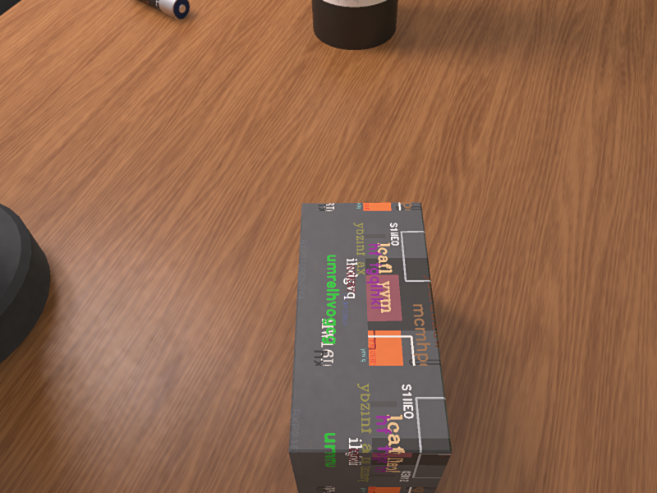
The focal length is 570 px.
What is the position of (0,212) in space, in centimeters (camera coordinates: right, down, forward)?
(-19.7, -2.0, 34.2)

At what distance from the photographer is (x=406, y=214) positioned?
0.28 meters

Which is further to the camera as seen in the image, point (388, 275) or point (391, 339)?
point (388, 275)

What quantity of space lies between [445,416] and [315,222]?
112 millimetres

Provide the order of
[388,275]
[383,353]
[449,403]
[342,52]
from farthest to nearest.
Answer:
[342,52] → [449,403] → [388,275] → [383,353]

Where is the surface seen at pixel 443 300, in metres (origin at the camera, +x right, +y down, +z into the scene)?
(0.068, 0.032, 0.337)

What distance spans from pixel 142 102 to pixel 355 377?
32.9cm

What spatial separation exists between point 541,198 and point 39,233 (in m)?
0.34

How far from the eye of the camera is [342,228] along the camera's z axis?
278 mm

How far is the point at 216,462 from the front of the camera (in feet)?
0.93

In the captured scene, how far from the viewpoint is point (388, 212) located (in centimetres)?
28.4

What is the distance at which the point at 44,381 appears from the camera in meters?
0.31

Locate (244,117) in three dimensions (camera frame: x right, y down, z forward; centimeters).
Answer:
(-6.6, -10.0, 44.6)

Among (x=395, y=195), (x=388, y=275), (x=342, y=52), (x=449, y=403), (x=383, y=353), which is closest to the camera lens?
(x=383, y=353)

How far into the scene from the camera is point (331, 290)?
0.840ft

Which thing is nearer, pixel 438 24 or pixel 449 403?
pixel 449 403

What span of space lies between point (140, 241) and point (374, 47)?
0.886 ft

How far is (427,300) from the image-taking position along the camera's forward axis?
0.825 ft

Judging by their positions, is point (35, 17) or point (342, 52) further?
point (35, 17)

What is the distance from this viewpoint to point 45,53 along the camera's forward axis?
0.51m

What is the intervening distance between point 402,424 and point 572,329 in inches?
6.07

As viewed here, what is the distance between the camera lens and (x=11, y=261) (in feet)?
1.05

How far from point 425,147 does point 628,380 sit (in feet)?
0.67
